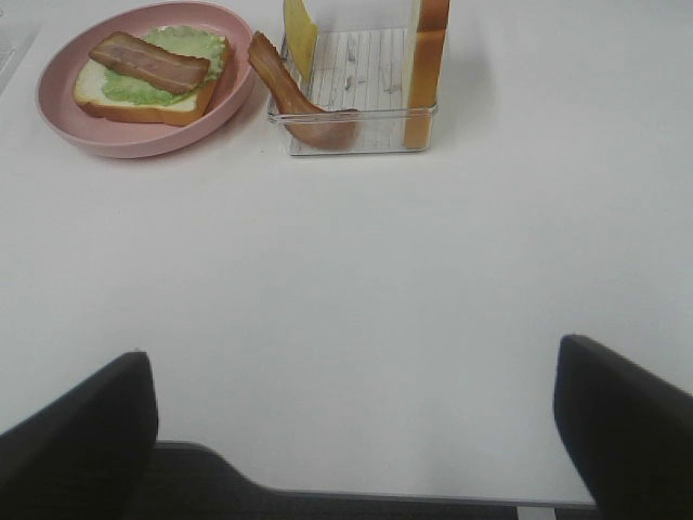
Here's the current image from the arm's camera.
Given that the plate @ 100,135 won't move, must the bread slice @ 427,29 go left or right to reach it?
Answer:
Left
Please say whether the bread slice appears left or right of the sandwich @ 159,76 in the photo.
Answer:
Right
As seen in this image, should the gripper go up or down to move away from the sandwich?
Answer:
Down
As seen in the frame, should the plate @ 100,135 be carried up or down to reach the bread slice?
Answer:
Up
